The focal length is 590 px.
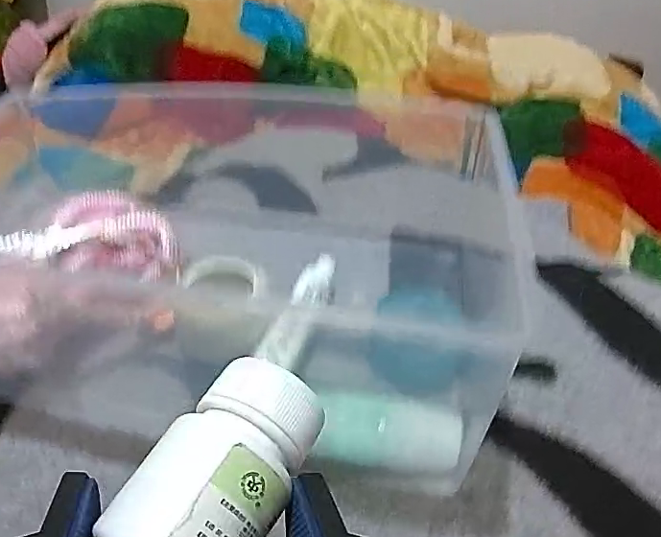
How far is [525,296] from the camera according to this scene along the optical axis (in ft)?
0.507

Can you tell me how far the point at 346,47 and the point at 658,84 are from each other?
1.278 metres

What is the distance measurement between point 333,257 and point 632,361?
0.151m

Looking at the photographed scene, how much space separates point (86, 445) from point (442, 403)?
125 mm

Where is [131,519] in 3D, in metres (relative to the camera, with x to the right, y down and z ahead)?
(-0.033, 0.043, 0.091)

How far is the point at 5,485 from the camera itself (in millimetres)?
173

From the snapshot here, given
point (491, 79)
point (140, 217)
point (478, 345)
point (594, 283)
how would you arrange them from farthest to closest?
1. point (491, 79)
2. point (594, 283)
3. point (140, 217)
4. point (478, 345)

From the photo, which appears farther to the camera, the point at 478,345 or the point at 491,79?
the point at 491,79

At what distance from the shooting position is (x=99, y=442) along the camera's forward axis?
0.193 m

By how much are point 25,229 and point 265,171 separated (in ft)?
0.458

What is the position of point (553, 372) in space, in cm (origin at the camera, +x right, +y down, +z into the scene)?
(9.4, 3.9, 23.2)

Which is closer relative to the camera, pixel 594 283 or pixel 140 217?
pixel 140 217

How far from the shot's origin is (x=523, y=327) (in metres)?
0.146

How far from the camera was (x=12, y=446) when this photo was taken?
18.7 centimetres

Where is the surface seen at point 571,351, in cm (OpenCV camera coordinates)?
(10.7, 3.2, 24.3)

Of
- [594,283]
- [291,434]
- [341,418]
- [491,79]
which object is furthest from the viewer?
[491,79]

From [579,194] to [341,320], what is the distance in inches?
18.64

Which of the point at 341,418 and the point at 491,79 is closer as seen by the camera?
the point at 341,418

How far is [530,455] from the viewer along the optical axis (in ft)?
0.651

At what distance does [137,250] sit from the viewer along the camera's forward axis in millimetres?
254

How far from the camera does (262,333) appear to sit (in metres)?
0.150

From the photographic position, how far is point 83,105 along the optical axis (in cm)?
28.7

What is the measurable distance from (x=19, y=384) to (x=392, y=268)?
175 millimetres
